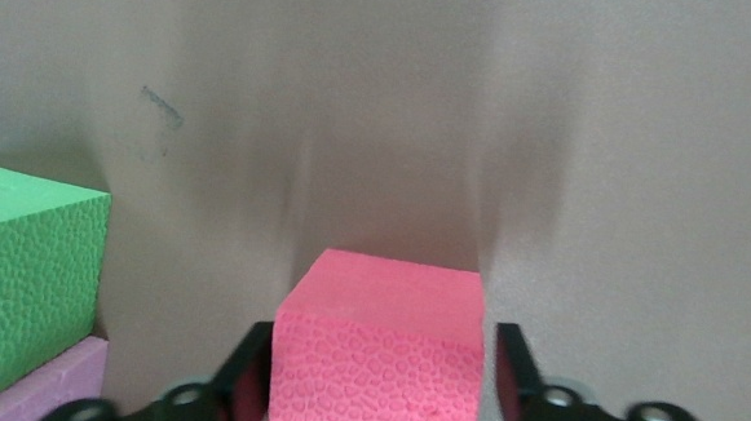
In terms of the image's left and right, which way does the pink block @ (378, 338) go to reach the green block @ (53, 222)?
left
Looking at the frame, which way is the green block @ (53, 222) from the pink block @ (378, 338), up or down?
up
